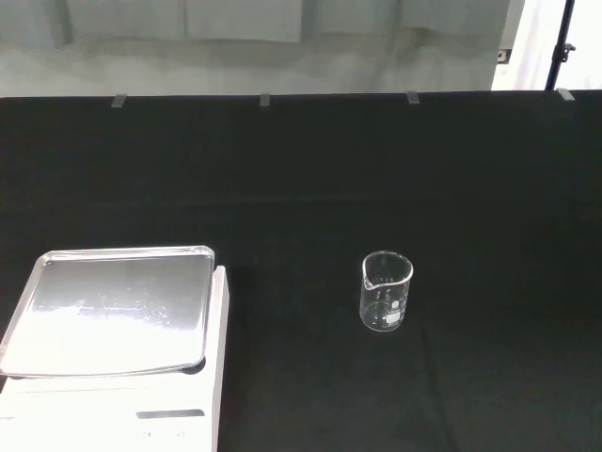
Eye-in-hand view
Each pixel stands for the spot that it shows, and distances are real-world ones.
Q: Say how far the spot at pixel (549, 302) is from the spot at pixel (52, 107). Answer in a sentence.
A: I'd say 84.6 cm.
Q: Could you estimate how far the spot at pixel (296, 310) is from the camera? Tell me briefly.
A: Close to 65.5 cm.
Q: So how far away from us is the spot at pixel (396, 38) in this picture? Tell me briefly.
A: Roughly 111.2 cm.
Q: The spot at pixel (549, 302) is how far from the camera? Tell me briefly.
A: Approximately 66.9 cm.
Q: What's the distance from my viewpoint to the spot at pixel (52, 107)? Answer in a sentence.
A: It's 100.4 cm away.
